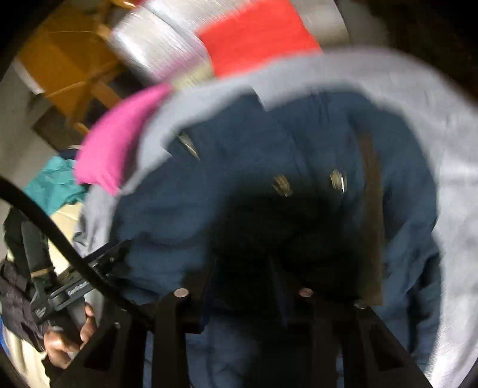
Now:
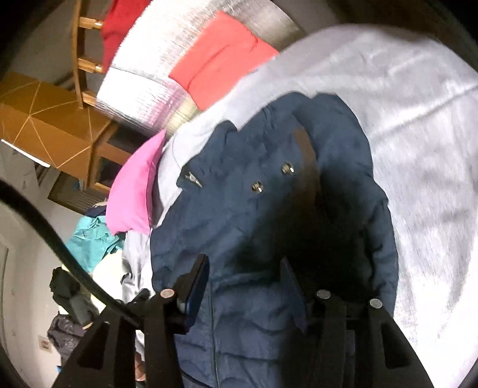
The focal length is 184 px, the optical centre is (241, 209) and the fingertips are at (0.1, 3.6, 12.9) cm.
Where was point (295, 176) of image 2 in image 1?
[348, 193]
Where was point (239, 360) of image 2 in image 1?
out of view
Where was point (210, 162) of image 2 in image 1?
[219, 135]
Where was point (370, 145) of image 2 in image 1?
[436, 188]
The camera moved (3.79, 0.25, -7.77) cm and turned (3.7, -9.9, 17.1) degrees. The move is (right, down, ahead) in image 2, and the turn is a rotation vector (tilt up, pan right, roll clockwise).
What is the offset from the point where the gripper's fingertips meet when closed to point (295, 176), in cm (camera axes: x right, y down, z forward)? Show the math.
Same point in image 1: (348, 193)
Lens distortion: too large to triangulate
Estimated depth ≈ 17.1 cm
Right of the camera ≈ 5.2 cm
Down from the camera ≈ -3.3 cm
From the fingertips = (right, down, depth) - fingertips = (5.2, -3.3, 17.1) - (0.1, 3.6, 12.9) = (5.1, -6.9, 4.2) cm
Is that point where the fingertips would close? no
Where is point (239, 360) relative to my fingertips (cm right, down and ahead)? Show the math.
Same point in image 1: out of view, so can't triangulate
Estimated depth ≈ 16.2 cm
Right of the camera ≈ -0.3 cm
Down from the camera ≈ 17.7 cm
From the fingertips = (right, down, depth) - fingertips = (-0.3, 17.7, 16.2) - (0.1, 3.6, 12.9) = (-0.4, 14.1, 3.3) cm
Is that point where the fingertips would close? no
